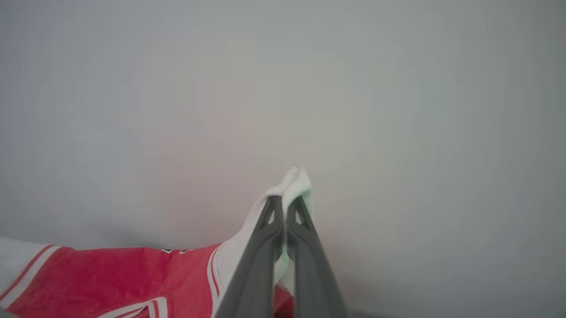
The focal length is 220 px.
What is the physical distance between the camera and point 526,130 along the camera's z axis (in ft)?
0.552
